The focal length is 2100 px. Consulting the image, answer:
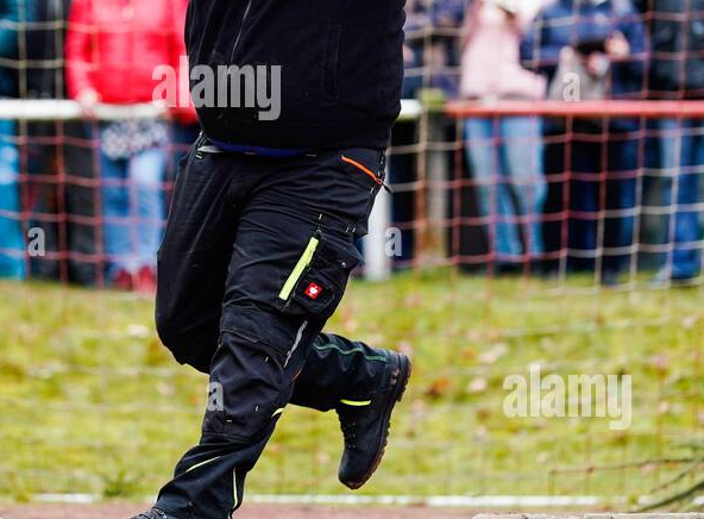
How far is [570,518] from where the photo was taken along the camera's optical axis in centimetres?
592

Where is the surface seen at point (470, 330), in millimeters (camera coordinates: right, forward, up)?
(601, 10777, -359)

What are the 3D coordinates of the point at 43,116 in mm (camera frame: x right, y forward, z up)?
(-1477, 9958, 684)

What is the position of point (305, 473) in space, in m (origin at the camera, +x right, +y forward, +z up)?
(-0.22, 9.60, -0.97)

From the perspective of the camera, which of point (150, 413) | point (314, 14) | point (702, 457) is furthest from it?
point (150, 413)

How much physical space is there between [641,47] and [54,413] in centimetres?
382

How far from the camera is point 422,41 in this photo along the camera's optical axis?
38.1 feet

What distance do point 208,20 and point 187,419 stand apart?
167 inches

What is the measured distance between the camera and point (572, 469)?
9.32 meters

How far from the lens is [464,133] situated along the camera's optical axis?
450 inches

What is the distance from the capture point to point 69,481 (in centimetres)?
923

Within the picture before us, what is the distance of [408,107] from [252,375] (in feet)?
14.6

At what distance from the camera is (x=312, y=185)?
6038 millimetres

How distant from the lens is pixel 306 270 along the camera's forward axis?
5.98 meters

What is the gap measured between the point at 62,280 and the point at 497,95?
266 cm

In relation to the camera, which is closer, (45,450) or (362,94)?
(362,94)

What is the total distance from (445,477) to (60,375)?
2.10 metres

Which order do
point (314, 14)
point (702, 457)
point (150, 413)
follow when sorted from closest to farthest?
1. point (314, 14)
2. point (702, 457)
3. point (150, 413)

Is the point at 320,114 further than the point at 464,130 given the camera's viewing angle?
No

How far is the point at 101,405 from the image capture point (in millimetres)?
10044

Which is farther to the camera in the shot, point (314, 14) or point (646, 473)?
point (646, 473)

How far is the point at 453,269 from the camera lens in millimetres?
10983

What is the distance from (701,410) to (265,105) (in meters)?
4.56
